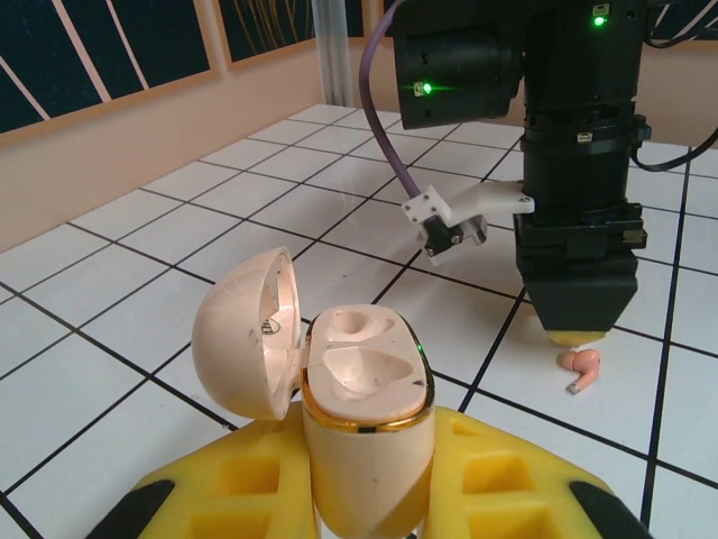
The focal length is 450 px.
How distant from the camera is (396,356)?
7.8 cm

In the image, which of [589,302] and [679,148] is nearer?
[589,302]

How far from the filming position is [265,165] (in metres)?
0.614

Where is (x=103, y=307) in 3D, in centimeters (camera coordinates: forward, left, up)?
(38.3, 22.0, -3.0)

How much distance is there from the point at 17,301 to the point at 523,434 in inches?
17.17

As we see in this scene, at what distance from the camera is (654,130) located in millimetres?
622

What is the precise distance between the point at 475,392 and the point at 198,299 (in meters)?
0.241

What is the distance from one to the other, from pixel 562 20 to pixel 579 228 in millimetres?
102

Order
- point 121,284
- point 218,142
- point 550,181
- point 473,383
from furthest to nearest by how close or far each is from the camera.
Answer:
point 218,142 → point 121,284 → point 473,383 → point 550,181

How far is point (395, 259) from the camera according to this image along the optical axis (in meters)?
0.407

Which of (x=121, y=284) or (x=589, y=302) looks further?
(x=121, y=284)

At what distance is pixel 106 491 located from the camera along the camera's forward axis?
246 millimetres

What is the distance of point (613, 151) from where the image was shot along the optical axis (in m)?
0.233

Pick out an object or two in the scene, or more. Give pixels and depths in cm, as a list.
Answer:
- charging case (365,382): 7.9 cm
- lid (241,337): 7.1 cm

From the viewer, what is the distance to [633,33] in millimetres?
211

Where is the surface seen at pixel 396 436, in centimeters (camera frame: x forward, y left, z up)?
(6.3, -0.6, -2.3)

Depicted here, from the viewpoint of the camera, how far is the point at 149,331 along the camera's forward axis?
1.155 feet

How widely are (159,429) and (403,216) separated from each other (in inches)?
11.93
